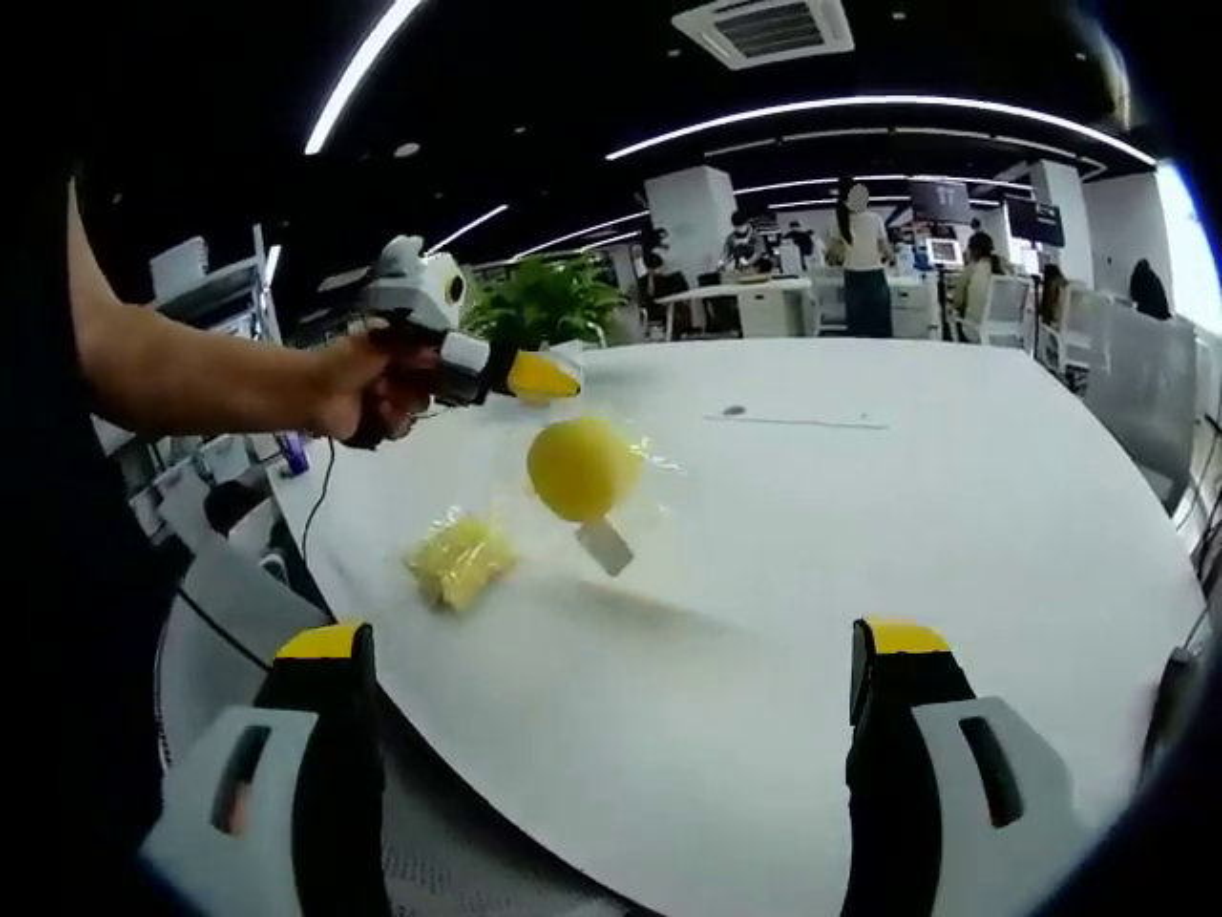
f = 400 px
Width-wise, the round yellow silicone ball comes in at 7.2 cm.
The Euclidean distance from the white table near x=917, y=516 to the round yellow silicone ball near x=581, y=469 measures 31.1 cm.
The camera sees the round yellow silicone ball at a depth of 26.4 cm.
